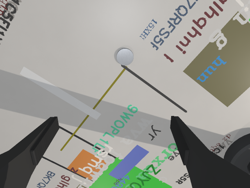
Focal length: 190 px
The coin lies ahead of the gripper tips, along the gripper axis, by 11 cm.
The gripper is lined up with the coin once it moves 1 cm to the right and 2 cm up.
